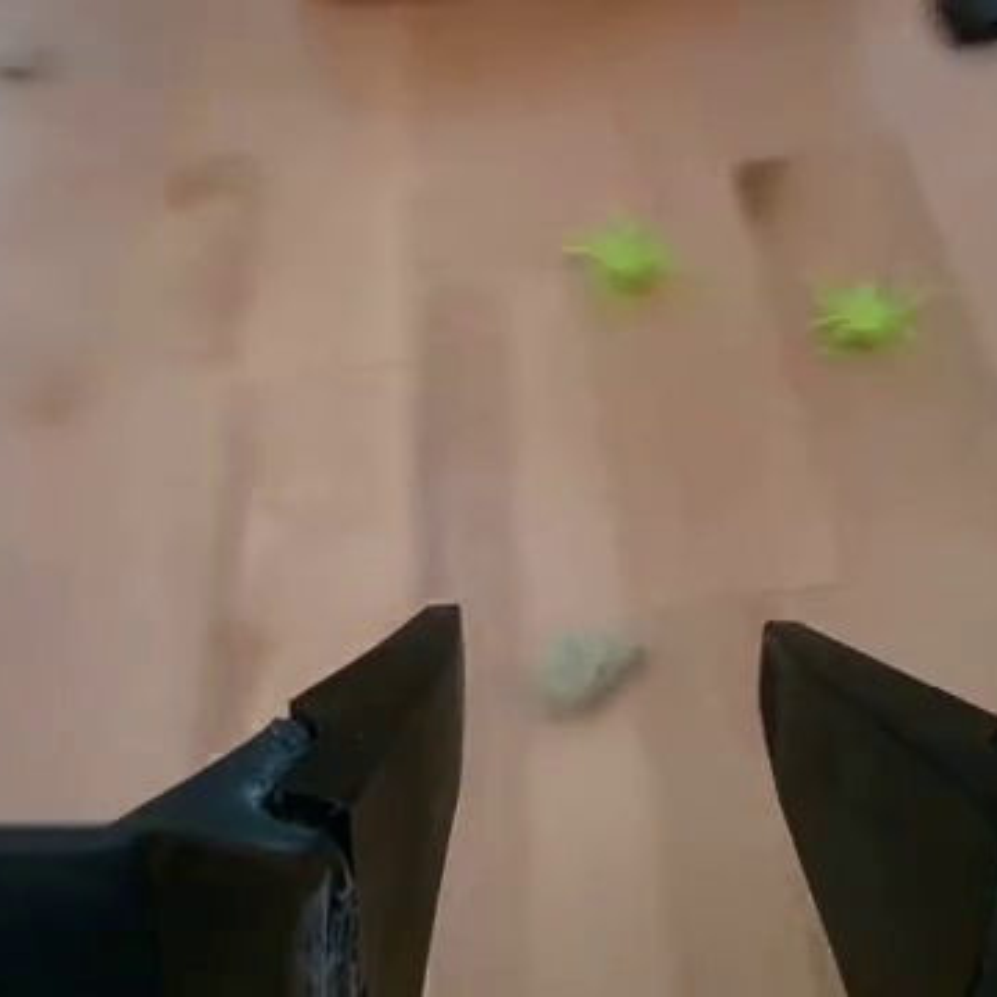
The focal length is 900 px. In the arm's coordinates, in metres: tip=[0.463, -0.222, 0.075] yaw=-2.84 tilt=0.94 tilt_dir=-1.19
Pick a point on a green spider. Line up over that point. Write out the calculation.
Green spider: at (865, 317)
Going straight down, the gripper lands at: (622, 819)
Gap right in the image ≈ 0.066 m
Gap up in the image ≈ 0.115 m
Image right, in the arm's axes = (cos(yaw), sin(yaw)) = (cos(-2.84), sin(-2.84)) = (-0.955, -0.297)
Image up, in the arm's axes = (-sin(yaw), cos(yaw)) = (0.297, -0.955)
Move = gap right × image right + gap up × image up = 0.066 × (-0.955, -0.297) + 0.115 × (0.297, -0.955) = (-0.029, -0.129) m
Goal = tip + move = (0.463, -0.222) + (-0.029, -0.129) = (0.434, -0.351) m
Length of the move = √((-0.029)² + (-0.129)²) = 0.132 m
Lined up before moving (within 0.02 m)? 0.132 ≥ 0.02, so no
